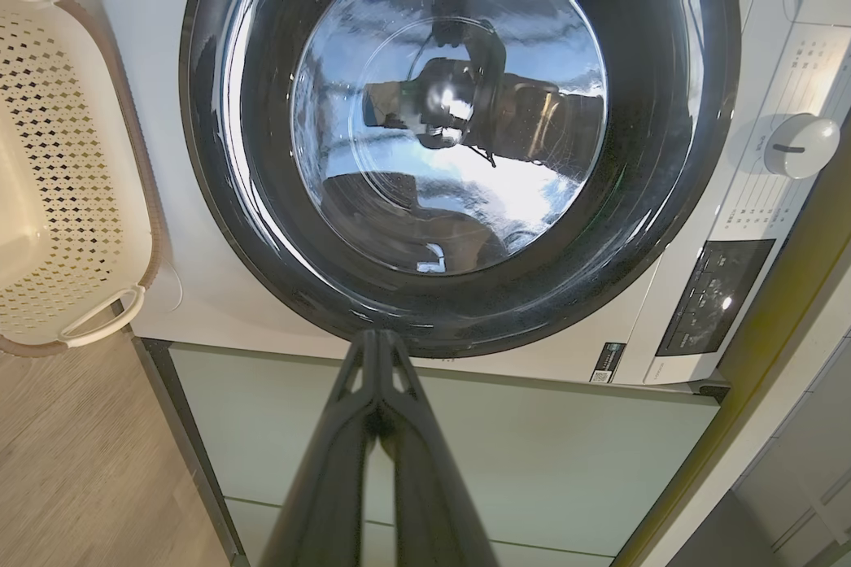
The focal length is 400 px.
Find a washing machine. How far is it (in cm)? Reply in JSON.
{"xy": [500, 177], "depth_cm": 40.4}
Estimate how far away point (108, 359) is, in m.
0.590
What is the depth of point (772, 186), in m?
0.359
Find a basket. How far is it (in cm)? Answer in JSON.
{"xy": [12, 226], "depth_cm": 43.1}
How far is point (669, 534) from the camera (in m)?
0.574
